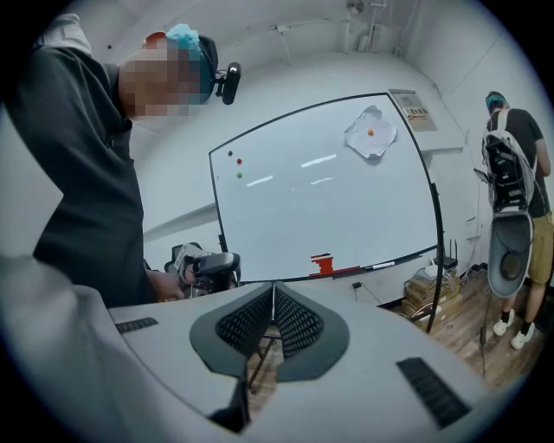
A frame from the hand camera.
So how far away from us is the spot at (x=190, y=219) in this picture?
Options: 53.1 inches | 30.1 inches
53.1 inches
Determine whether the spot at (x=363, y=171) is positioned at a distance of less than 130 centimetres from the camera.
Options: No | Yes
Yes
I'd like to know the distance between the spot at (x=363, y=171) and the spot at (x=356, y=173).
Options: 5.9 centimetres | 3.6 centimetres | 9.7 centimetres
3.6 centimetres
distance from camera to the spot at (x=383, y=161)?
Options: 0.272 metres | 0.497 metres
0.497 metres
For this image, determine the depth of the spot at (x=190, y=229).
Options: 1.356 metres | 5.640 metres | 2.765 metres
1.356 metres
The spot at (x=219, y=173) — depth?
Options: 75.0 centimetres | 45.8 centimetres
75.0 centimetres
